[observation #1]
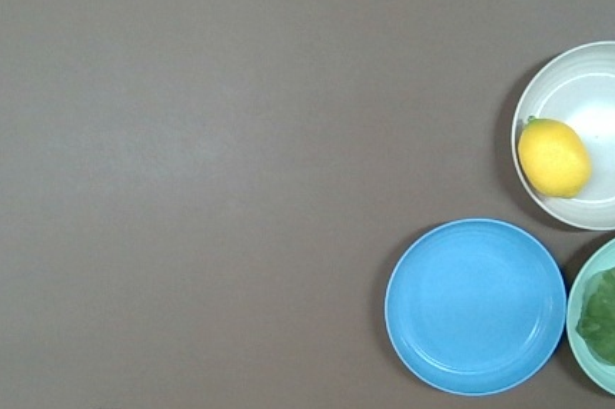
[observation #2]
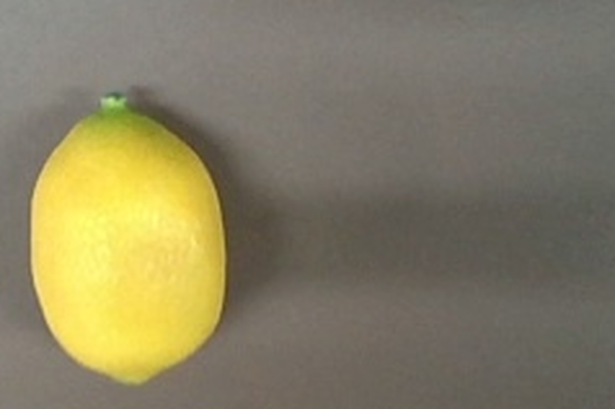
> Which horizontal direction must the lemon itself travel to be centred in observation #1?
left
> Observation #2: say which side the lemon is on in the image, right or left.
left
